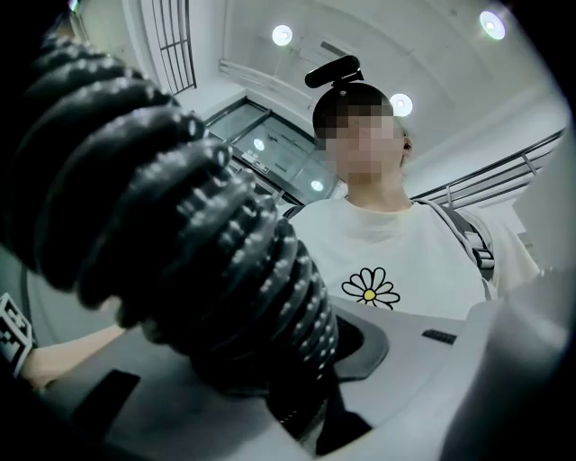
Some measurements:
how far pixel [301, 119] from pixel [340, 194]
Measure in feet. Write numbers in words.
eight feet
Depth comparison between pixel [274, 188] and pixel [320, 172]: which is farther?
pixel [320, 172]
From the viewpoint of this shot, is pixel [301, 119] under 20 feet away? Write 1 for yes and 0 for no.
1
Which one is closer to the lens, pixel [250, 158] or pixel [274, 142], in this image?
pixel [250, 158]
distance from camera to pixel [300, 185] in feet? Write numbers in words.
ten feet
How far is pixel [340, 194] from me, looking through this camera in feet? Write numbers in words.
ten feet
